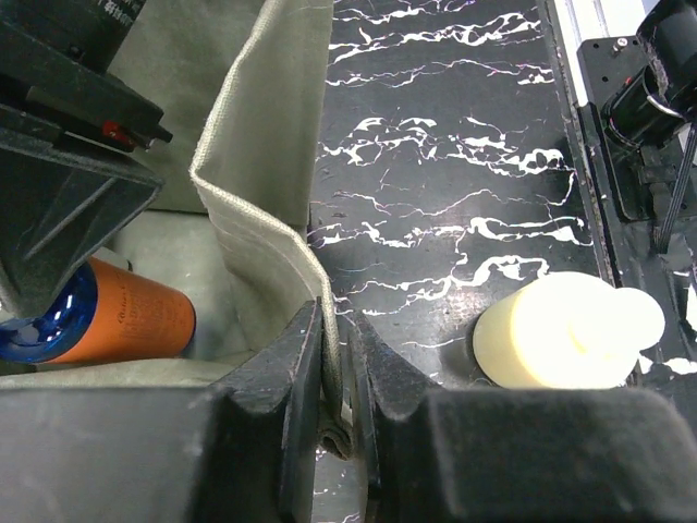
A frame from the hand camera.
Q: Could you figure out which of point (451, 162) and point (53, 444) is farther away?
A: Point (451, 162) is more distant.
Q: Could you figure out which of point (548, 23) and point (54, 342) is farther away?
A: Point (548, 23) is more distant.
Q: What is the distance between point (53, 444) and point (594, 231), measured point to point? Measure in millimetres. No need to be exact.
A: 442 mm
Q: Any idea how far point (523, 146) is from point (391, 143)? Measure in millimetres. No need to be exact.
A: 128 mm or so.
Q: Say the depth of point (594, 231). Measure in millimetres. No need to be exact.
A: Depth: 390 mm.
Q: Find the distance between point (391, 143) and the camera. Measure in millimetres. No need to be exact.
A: The depth is 422 mm.
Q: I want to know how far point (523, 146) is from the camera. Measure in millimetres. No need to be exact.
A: Roughly 415 mm from the viewpoint.
